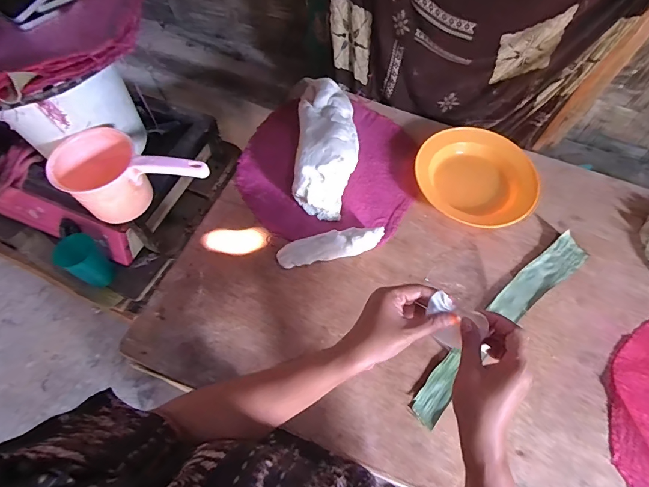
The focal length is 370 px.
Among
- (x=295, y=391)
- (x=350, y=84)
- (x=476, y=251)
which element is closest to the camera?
(x=295, y=391)

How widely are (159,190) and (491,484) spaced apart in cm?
72.5

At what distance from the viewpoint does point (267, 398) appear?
391 mm

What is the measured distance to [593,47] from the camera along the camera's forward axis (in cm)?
58.4

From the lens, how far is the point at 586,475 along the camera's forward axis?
49.7cm

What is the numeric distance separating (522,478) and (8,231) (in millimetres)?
1189

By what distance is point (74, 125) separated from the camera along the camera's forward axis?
653mm

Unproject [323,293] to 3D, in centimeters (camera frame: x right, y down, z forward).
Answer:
(-0.1, 8.0, 60.3)

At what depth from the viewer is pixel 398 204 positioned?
27.19 inches

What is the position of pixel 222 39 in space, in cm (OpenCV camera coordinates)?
(-29.2, -58.5, 106.7)

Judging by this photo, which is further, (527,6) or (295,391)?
(527,6)

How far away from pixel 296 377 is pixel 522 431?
0.36 m

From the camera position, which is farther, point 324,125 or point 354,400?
point 324,125

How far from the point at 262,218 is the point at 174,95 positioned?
0.72 m

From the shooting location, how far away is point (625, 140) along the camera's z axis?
0.85m

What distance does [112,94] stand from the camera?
0.67 metres

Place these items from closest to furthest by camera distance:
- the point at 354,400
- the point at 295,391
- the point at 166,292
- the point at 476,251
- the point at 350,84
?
the point at 295,391
the point at 354,400
the point at 166,292
the point at 476,251
the point at 350,84

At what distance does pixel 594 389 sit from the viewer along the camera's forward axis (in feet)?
1.82

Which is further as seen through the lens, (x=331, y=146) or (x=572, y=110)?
(x=572, y=110)

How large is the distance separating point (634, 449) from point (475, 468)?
33.8 centimetres

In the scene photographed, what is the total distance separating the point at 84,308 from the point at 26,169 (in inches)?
37.27

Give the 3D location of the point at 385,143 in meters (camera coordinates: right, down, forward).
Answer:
(0.124, -0.204, 0.759)

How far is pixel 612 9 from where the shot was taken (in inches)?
21.17
